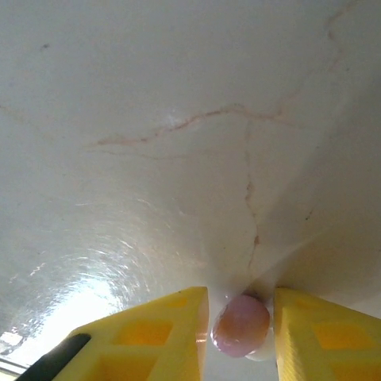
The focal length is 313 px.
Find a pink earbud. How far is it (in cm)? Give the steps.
Position in the image: (242, 324)
Opposite edges: (226, 354), (260, 300)
Span in the image = √((260 − 226)² + (354 − 300)²) = 64 px
Actual span ≈ 1.9 cm
Depth = focal length × actual span / span in the image = 313 × 1.9 / 64 = 9.3 cm
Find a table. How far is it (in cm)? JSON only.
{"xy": [223, 119], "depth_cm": 5.9}
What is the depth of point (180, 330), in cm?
6.6
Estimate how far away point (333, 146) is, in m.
0.06
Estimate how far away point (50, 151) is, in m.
0.08
